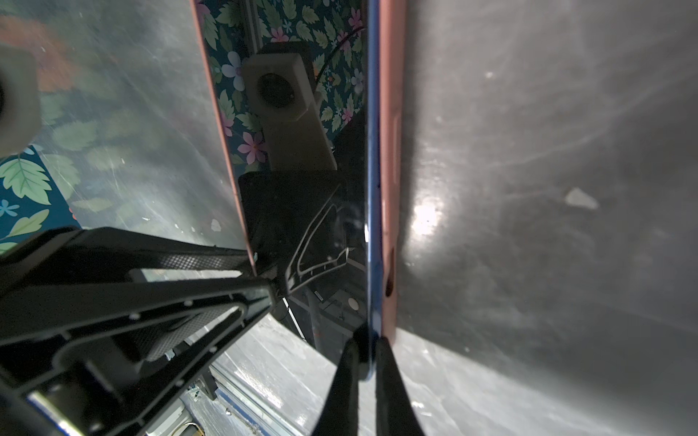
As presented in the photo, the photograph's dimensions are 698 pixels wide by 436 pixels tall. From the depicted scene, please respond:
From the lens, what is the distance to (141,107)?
0.484 ft

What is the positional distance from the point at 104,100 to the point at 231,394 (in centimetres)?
31.8

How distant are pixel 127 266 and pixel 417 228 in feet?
0.427

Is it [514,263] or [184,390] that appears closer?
[514,263]

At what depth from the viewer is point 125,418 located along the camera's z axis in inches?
3.61

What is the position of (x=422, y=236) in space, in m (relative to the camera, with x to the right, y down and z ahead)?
(0.019, 0.008, 0.081)

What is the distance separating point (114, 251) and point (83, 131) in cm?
20.4

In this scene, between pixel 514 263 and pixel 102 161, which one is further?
pixel 102 161

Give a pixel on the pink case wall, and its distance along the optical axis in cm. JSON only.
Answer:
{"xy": [388, 151], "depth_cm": 6.8}

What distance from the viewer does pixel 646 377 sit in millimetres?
63

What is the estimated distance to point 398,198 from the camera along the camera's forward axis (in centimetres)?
8.0

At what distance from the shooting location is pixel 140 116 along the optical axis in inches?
6.01

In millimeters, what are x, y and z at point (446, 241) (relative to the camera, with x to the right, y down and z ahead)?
(26, 9, 77)

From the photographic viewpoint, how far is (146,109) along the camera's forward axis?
145 mm

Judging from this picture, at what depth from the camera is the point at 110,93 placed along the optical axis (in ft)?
0.530

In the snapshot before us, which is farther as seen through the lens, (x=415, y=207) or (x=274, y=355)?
(x=274, y=355)

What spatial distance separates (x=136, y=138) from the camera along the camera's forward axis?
0.551 feet
